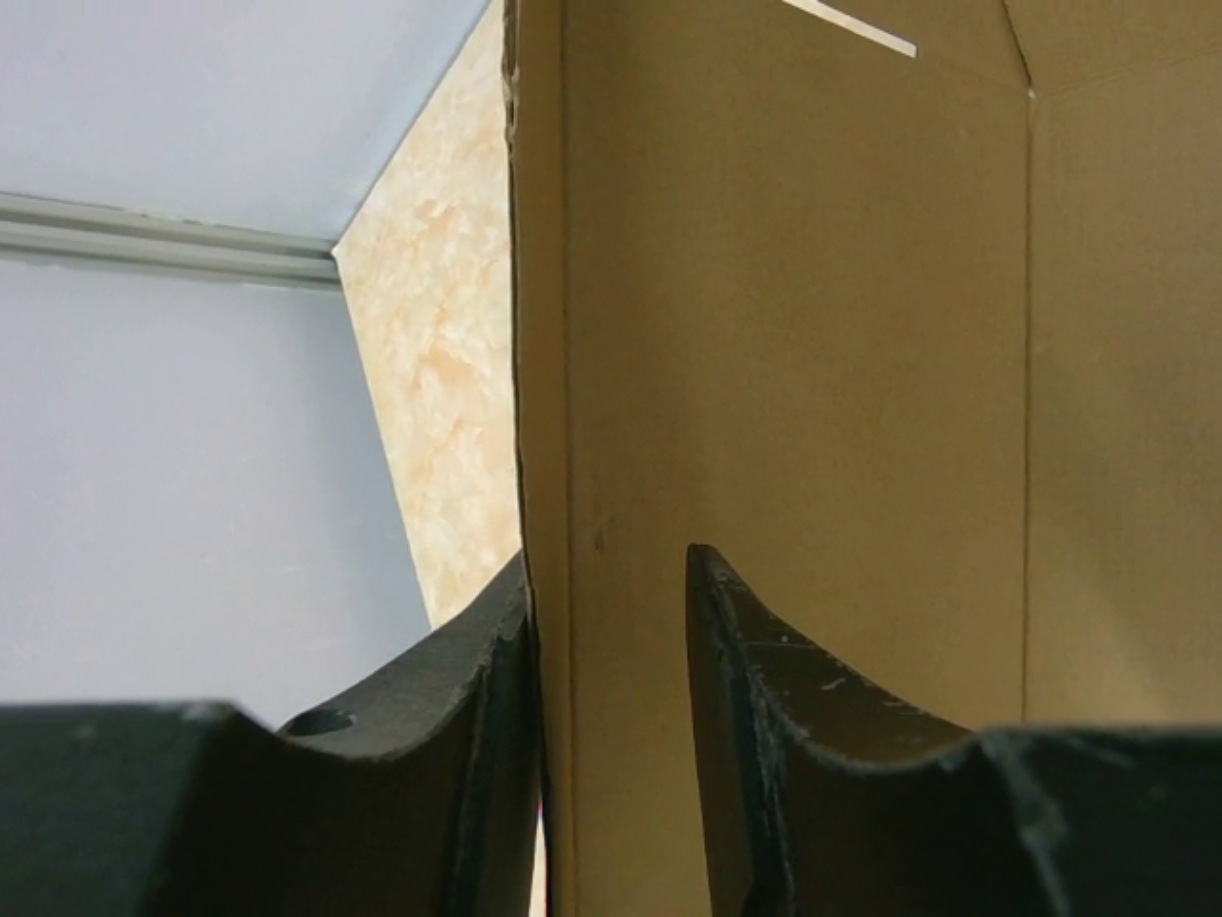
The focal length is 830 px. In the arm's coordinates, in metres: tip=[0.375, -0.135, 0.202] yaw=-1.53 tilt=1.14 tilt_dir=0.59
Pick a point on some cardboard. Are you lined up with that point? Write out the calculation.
Cardboard: pixel (967, 300)
Where the gripper would land if lowered vertically: (634, 564)
Offset right in the image ≈ 0.001 m
Offset up in the image ≈ 0.068 m
Image right, in the arm's axes = (cos(yaw), sin(yaw)) = (cos(-1.53), sin(-1.53)) = (0.041, -0.999)
Image up, in the arm's axes = (-sin(yaw), cos(yaw)) = (0.999, 0.041)
Move = offset right × image right + offset up × image up = 0.001 × (0.041, -0.999) + 0.068 × (0.999, 0.041) = (0.068, 0.002) m
Goal = tip + move = (0.375, -0.135) + (0.068, 0.002) = (0.443, -0.133) m
Length of the move = √(0.068² + 0.002²) = 0.068 m
Lined up (within 0.02 m)? 0.068 ≥ 0.02, so no
